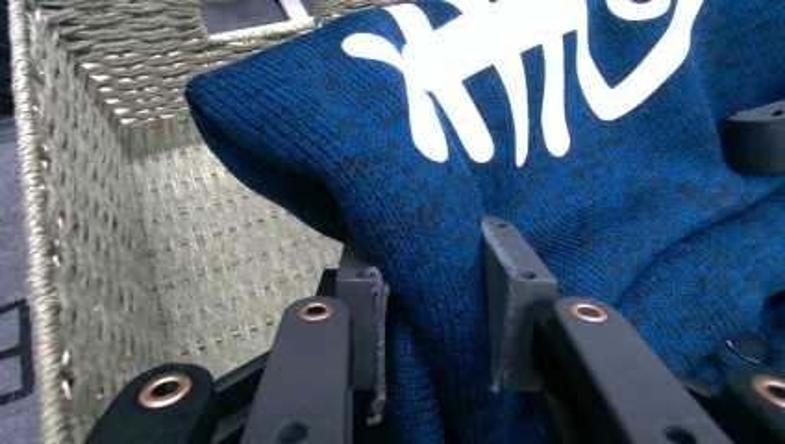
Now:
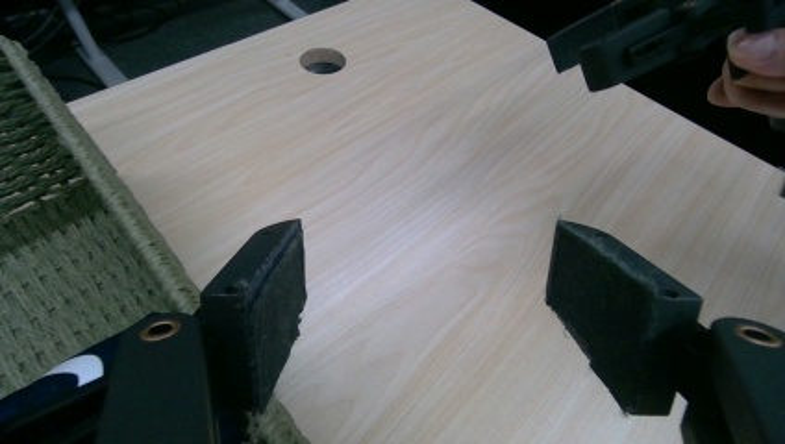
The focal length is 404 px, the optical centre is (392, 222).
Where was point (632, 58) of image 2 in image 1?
moved
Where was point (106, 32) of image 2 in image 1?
out of view
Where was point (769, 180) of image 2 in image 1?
out of view
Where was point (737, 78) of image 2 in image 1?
out of view
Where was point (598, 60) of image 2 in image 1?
moved
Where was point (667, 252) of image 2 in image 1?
out of view
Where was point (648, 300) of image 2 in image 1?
on the gripper
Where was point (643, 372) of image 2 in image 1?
on the gripper
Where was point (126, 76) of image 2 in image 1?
out of view
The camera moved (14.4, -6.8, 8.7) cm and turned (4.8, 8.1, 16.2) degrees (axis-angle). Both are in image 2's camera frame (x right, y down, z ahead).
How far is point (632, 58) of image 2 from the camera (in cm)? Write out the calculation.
In image 1: it moved, so can't triangulate
Depth by eye ≈ 19.0 cm
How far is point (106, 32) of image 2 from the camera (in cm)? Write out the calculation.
In image 1: out of view, so can't triangulate
Depth by eye ≈ 151.0 cm
